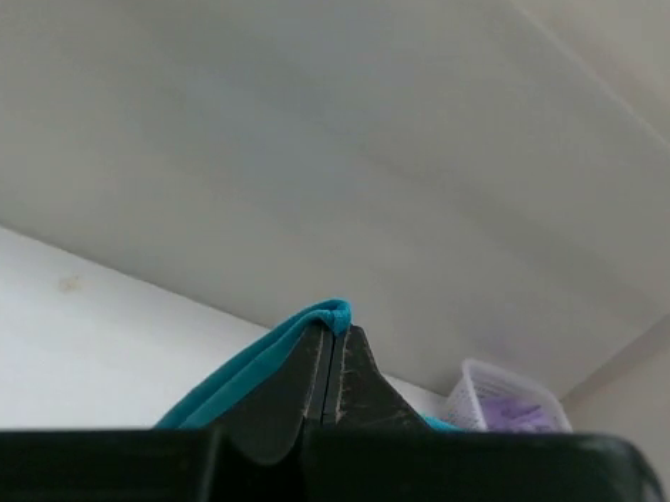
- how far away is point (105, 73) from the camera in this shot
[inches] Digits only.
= 23.5
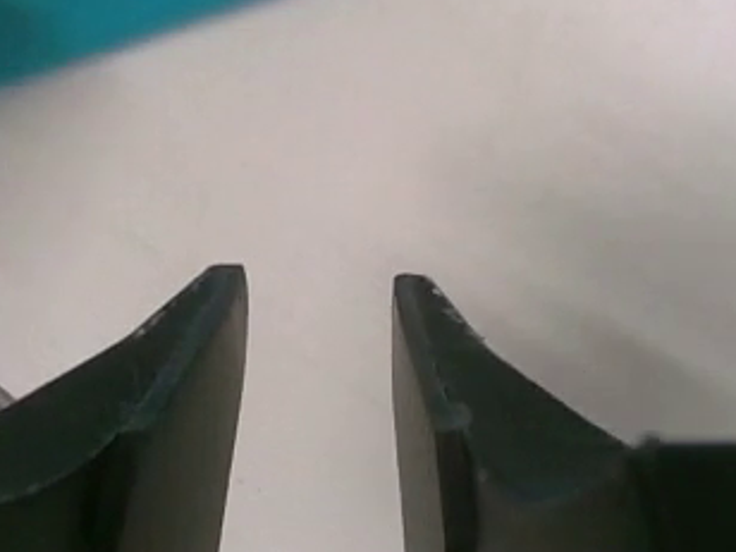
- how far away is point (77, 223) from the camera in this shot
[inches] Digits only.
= 13.4
